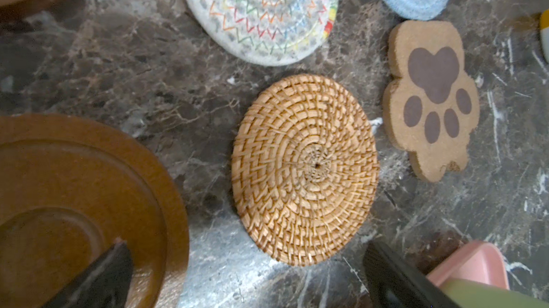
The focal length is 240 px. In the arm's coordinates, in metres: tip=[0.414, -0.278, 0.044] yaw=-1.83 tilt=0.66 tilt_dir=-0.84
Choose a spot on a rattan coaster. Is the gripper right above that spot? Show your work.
Rattan coaster: at (304, 167)
Going straight down, the gripper lands at: (220, 230)
Offset right in the image ≈ 0.049 m
Offset up in the image ≈ 0.029 m
Image right, in the arm's axes = (cos(yaw), sin(yaw)) = (cos(-1.83), sin(-1.83)) = (-0.256, -0.967)
Image up, in the arm's axes = (-sin(yaw), cos(yaw)) = (0.967, -0.256)
Move = offset right × image right + offset up × image up = 0.049 × (-0.256, -0.967) + 0.029 × (0.967, -0.256) = (0.015, -0.055) m
Target = tip + move = (0.414, -0.278) + (0.015, -0.055) = (0.429, -0.333) m
Distance to move = √(0.015² + (-0.055)²) = 0.057 m
Lined up (within 0.02 m)? 0.057 ≥ 0.02, so no
